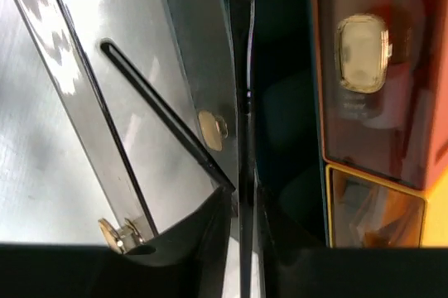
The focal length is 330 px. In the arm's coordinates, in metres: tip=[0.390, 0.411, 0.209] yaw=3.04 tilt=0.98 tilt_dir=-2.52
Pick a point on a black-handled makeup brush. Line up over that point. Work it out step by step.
Black-handled makeup brush: at (184, 134)
Going straight down, the gripper lands at: (84, 127)
Offset right in the image ~ 0.030 m
Offset up in the image ~ 0.006 m (as if seen from straight overhead; perspective puts the point's pixel below the landing spot)
Image right, in the arm's axes = (cos(yaw), sin(yaw)) = (cos(3.04), sin(3.04)) = (-0.995, 0.101)
Image up, in the arm's axes = (-sin(yaw), cos(yaw)) = (-0.101, -0.995)
Move = offset right * image right + offset up * image up = 0.030 * (-0.995, 0.101) + 0.006 * (-0.101, -0.995) = (-0.030, -0.003) m
New position = tip + move = (0.390, 0.411) + (-0.030, -0.003) = (0.360, 0.408) m
Distance to move = sqrt((-0.030)**2 + (-0.003)**2) = 0.030 m
Lined up before the move (within 0.02 m)? 0.030 >= 0.02, so no
